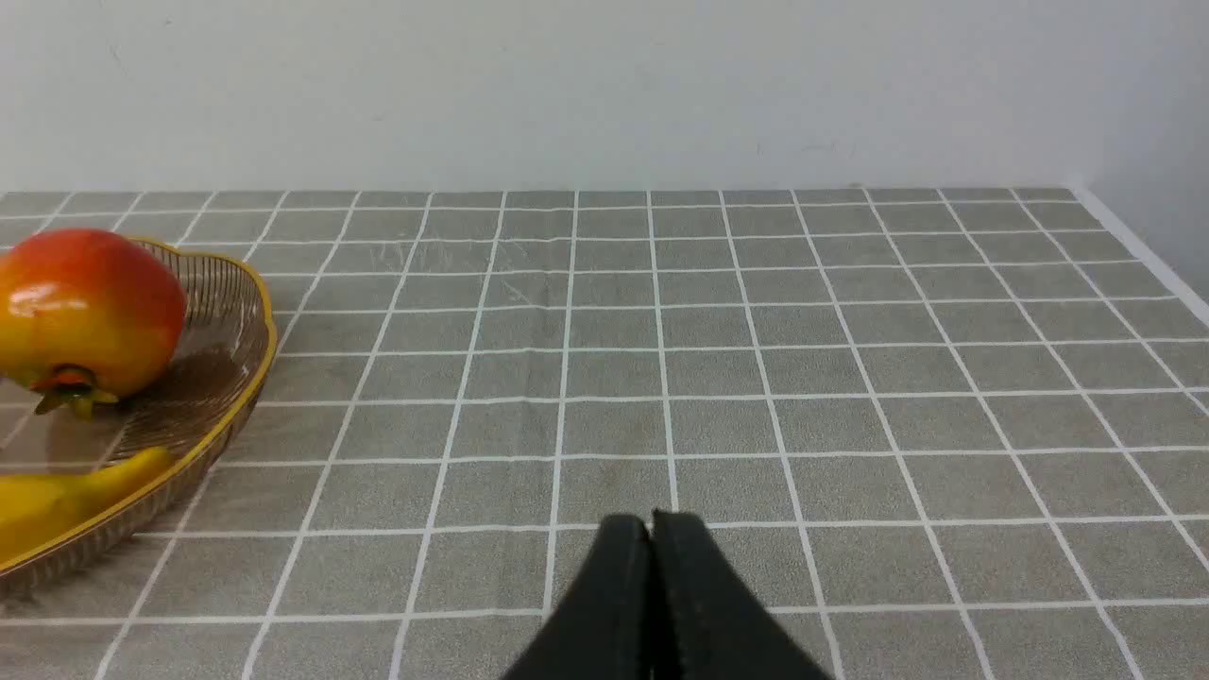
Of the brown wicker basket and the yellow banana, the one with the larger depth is the brown wicker basket.
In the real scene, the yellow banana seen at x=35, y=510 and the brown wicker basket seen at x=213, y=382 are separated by 4.6 inches, point to point.
